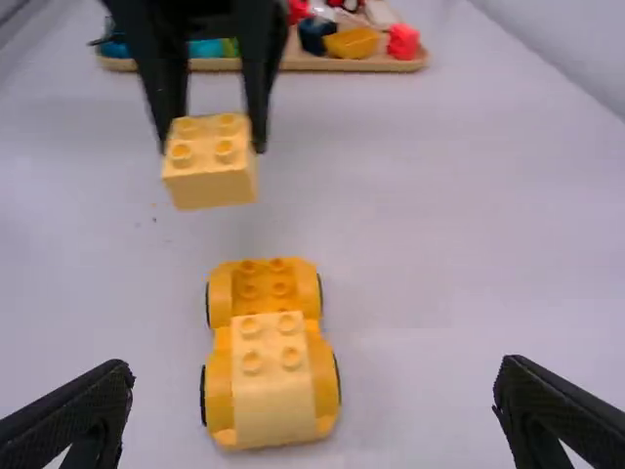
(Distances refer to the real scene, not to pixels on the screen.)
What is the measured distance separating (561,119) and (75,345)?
18.56 inches

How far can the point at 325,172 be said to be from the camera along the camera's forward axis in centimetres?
31.1

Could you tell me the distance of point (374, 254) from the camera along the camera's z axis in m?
0.255

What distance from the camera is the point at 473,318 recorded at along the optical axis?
22.6 centimetres

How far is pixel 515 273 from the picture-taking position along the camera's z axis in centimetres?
25.2

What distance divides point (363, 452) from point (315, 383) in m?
0.046

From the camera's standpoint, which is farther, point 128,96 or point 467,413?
point 128,96

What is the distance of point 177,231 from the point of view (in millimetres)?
258

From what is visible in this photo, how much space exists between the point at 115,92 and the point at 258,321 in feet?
1.068

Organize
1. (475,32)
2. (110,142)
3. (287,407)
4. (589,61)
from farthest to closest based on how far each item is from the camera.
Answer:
(475,32)
(589,61)
(110,142)
(287,407)

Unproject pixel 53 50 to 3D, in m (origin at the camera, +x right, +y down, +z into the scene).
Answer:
(-0.296, -0.215, 0.431)

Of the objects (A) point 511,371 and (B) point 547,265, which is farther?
(B) point 547,265

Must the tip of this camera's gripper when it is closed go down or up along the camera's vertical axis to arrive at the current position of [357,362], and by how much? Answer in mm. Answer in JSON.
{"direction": "down", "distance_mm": 31}

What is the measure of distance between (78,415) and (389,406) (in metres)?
0.148

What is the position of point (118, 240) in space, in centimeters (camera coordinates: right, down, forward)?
(-12.7, 0.1, 24.8)

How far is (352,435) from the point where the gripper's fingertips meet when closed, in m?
0.102

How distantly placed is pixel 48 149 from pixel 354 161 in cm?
25.0

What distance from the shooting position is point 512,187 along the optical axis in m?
0.315

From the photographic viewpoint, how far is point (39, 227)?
25.1 centimetres

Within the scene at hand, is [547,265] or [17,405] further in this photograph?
[547,265]

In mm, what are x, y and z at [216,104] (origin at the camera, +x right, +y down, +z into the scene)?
(-95, -132, 373)

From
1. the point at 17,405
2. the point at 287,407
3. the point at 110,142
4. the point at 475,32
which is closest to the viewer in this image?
the point at 287,407

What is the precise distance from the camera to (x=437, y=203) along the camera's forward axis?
294 mm

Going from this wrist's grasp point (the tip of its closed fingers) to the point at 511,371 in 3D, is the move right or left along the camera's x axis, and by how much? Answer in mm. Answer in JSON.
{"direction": "right", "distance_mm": 45}

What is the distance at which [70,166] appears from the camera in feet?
0.969

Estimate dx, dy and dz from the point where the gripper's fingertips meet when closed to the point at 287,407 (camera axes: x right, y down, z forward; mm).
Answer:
(-11, 32, 57)

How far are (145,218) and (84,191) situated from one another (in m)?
0.057
